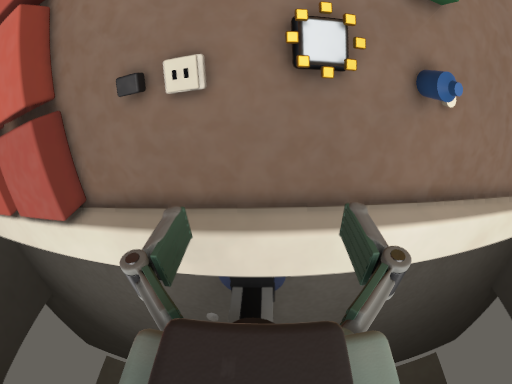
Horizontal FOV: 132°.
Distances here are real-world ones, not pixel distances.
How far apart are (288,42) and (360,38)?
105 mm

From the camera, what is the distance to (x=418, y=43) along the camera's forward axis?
26.6 centimetres

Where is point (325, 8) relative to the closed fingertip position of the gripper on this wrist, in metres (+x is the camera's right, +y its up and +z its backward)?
(0.089, 0.267, -0.085)

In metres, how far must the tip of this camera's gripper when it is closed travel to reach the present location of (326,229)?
0.265

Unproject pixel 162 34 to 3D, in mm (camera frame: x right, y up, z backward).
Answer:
(-159, 268, -289)

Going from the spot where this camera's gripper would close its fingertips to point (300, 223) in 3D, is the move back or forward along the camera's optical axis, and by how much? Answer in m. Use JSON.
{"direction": "forward", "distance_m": 0.251}

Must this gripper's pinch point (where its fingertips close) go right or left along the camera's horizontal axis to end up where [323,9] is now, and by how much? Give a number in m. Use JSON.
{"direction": "right", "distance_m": 0.086}

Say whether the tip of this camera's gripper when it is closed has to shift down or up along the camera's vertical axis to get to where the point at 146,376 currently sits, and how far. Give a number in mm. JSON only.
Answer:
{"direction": "down", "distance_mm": 27}

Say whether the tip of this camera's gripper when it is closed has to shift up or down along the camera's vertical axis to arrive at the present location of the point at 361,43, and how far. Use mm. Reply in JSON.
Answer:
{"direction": "up", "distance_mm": 226}

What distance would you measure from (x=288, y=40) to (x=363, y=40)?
109mm

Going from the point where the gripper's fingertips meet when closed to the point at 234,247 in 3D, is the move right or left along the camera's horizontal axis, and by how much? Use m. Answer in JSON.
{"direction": "left", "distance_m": 0.043}

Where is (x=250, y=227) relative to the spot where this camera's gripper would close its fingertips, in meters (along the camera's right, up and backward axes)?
(-0.015, -0.044, -0.249)

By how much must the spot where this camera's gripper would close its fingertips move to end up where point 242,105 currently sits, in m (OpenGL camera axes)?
(-0.028, 0.162, -0.217)

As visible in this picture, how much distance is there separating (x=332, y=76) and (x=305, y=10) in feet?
0.335

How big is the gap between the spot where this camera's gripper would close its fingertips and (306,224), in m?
0.264

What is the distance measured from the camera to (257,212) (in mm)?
424

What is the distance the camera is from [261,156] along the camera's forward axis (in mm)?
395

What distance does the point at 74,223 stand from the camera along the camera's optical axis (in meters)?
0.400

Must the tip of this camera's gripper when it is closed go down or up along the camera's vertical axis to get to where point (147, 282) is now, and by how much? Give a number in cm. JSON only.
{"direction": "down", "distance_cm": 2.0}

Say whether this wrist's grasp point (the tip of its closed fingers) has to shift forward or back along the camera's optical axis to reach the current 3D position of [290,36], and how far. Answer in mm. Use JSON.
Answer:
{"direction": "forward", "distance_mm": 110}
